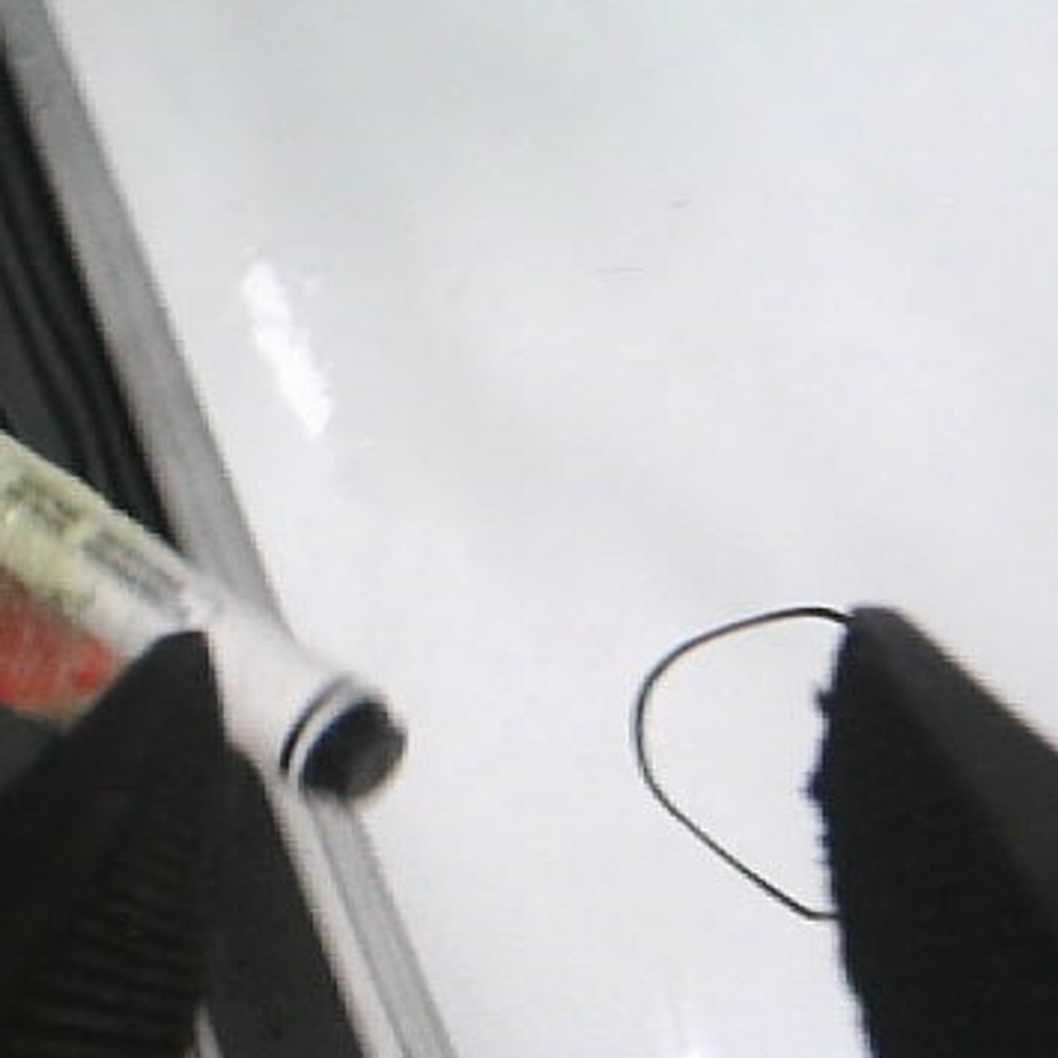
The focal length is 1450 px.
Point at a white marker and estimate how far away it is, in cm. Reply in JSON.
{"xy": [308, 725], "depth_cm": 19.0}
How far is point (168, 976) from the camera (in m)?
0.093
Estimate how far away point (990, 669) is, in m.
0.348
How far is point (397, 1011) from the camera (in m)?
0.354
